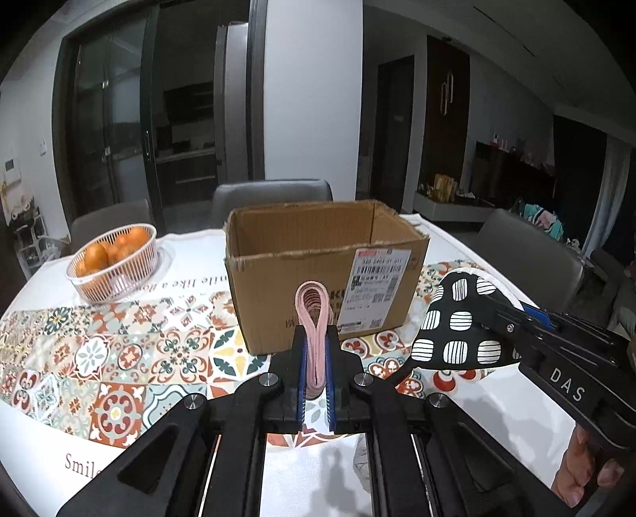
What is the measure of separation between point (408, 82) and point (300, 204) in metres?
2.950

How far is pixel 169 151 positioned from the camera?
273.7 cm

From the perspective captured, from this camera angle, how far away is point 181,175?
2768 millimetres

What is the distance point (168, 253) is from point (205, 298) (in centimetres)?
23.2

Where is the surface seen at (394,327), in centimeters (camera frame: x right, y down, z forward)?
(11.8, 8.4, 34.5)

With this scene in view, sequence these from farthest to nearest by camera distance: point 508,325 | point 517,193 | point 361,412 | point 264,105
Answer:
point 517,193 > point 264,105 > point 508,325 > point 361,412

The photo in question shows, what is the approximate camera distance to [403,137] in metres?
2.515

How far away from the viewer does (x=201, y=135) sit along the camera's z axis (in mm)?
2758

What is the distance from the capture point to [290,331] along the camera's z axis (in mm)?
289

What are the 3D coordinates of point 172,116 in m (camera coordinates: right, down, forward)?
(-1.973, -2.130, 2.452)

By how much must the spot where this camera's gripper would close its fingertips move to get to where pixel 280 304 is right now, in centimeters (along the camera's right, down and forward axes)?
(-3.7, 0.2, 12.9)

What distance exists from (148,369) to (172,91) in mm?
3653

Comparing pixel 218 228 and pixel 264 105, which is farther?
pixel 264 105

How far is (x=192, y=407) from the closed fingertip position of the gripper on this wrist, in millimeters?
78

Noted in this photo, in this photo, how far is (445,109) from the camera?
189.9 cm

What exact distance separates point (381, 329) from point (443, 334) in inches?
7.53

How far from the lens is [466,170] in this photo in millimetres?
2389

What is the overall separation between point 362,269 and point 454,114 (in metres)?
2.868

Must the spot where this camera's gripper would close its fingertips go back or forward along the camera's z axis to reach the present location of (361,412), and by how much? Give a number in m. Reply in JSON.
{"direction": "back", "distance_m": 0.063}

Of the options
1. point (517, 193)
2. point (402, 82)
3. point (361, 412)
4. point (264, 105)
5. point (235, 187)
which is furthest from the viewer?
point (517, 193)

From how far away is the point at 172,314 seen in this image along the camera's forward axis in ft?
1.176

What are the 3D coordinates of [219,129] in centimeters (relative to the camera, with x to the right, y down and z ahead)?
(-63.3, -92.9, 133.4)

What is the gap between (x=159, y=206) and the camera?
1348 millimetres

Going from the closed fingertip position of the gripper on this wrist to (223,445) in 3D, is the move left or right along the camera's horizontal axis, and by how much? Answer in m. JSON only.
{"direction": "left", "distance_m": 0.024}

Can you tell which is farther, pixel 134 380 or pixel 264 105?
pixel 264 105

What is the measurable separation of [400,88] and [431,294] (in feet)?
10.103
